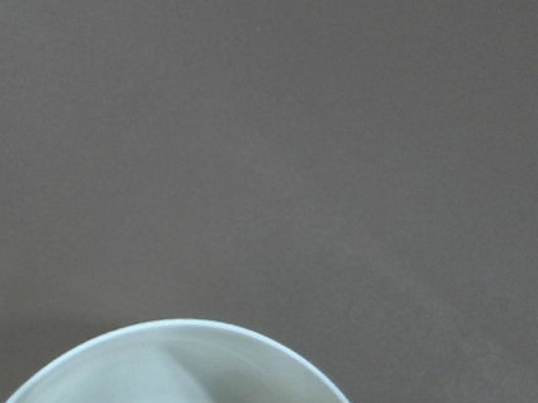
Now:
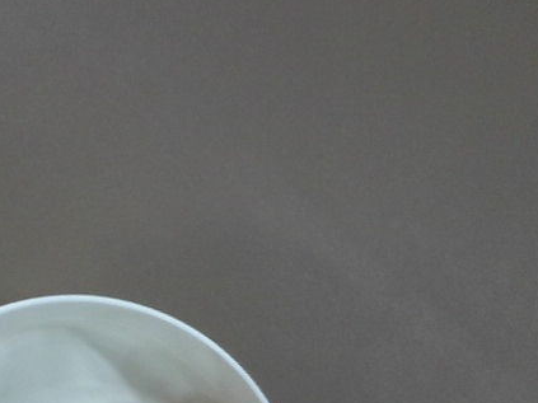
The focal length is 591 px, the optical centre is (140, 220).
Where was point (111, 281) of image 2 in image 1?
[196, 301]
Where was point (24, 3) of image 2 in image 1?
[119, 35]
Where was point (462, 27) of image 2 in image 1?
[529, 60]
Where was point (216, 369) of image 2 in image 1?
[311, 389]
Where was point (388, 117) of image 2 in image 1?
[459, 146]
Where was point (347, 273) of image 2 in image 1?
[419, 297]
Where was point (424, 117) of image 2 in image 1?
[492, 147]
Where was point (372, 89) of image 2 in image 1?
[443, 119]
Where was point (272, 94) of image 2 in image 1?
[349, 123]
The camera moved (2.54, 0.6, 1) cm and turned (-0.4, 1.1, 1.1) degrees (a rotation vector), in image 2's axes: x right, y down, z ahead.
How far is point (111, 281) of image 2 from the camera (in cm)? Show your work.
Same point in image 1: (196, 301)
Lens distortion: small
With the camera's turn undone = (196, 301) rotated by (0.4, -1.1, -1.1) degrees = (186, 296)
Shift in x = 186 - 111 = 75 px
Pixels from centre = 186 - 140 = 46 px
Depth = (focal length · move right - pixels from centre · move ahead) / shift = (591 · 2.54 - 46 · 1) / 75 = (1501.14 - 46) / 75 = 1455.14 / 75 = 19.4 cm
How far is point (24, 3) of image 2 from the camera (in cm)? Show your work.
Same point in image 1: (119, 35)
Lens distortion: small
With the camera's turn undone = (119, 35) rotated by (0.4, -1.1, -1.1) degrees = (104, 31)
Shift in x = 104 - 24 = 80 px
Pixels from centre = 104 - 140 = -36 px
Depth = (focal length · move right - pixels from centre · move ahead) / shift = (591 · 2.54 - (-36) · 1) / 80 = (1501.14 - (-36)) / 80 = 1537.14 / 80 = 19.2 cm
